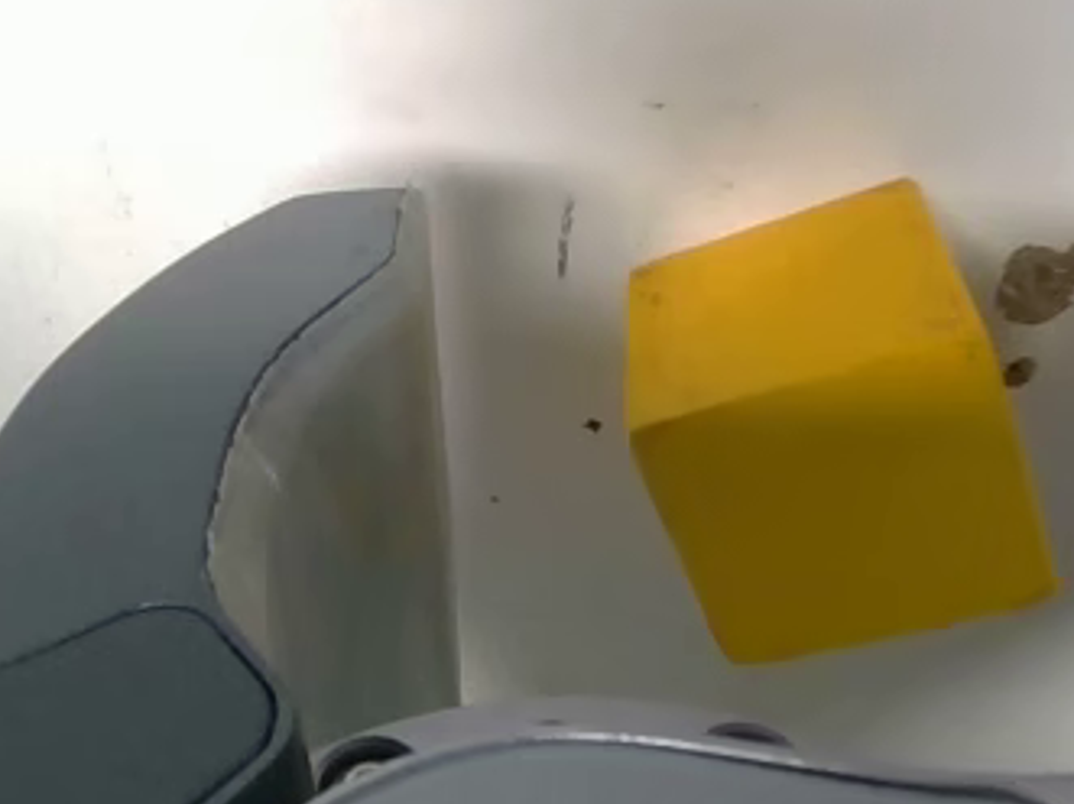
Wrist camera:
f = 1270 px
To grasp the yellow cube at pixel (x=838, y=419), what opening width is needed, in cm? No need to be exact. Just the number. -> 4
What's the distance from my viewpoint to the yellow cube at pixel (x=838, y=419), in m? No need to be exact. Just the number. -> 0.14
